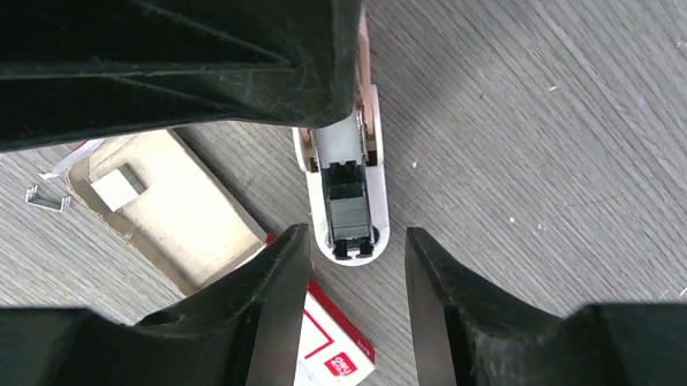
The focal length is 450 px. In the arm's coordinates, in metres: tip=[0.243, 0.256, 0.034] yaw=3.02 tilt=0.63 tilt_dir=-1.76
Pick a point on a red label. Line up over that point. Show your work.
Red label: pixel (339, 365)
Spot straight below the gripper: (355, 233)
Gap right in the image ≈ -0.007 m
Gap up in the image ≈ -0.060 m
Image right, in the arm's axes = (cos(yaw), sin(yaw)) = (cos(3.02), sin(3.02)) = (-0.993, 0.121)
Image up, in the arm's axes = (-sin(yaw), cos(yaw)) = (-0.121, -0.993)
Move = gap right × image right + gap up × image up = -0.007 × (-0.993, 0.121) + (-0.060) × (-0.121, -0.993) = (0.014, 0.059) m
Goal = tip + move = (0.243, 0.256) + (0.014, 0.059) = (0.257, 0.315) m
Length of the move = √(0.014² + 0.059²) = 0.061 m
Already lined up (within 0.02 m)? 0.061 ≥ 0.02, so no
